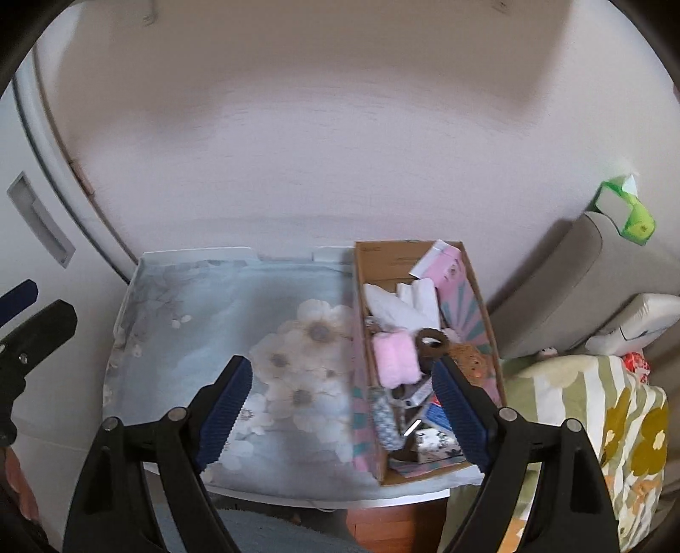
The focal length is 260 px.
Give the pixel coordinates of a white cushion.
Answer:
[636, 319]

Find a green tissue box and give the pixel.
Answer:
(629, 211)

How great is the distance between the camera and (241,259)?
0.481 meters

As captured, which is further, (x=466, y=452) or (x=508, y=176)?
(x=508, y=176)

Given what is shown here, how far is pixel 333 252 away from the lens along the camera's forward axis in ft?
1.522

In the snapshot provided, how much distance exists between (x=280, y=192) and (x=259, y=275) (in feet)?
0.618

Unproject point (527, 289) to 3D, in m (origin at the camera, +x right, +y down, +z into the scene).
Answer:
(0.397, 0.005, 0.455)

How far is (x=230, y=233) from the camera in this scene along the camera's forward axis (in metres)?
0.422

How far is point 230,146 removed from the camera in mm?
284

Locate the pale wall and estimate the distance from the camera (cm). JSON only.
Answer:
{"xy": [318, 140], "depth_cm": 28.7}

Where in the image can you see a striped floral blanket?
(595, 416)

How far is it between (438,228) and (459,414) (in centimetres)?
37.9

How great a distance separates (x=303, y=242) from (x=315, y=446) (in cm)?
32.6

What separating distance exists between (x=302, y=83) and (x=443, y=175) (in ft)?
0.734

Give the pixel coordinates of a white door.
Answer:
(26,237)

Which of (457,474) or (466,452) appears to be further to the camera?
(457,474)

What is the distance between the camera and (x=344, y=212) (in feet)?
1.273

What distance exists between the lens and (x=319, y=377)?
1.246 ft

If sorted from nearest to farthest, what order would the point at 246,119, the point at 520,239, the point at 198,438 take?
1. the point at 198,438
2. the point at 246,119
3. the point at 520,239

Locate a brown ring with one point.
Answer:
[431,342]

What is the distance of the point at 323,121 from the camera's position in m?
0.264

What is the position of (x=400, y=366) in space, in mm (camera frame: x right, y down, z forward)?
(71, 93, 295)

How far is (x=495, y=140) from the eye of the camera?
26.9cm
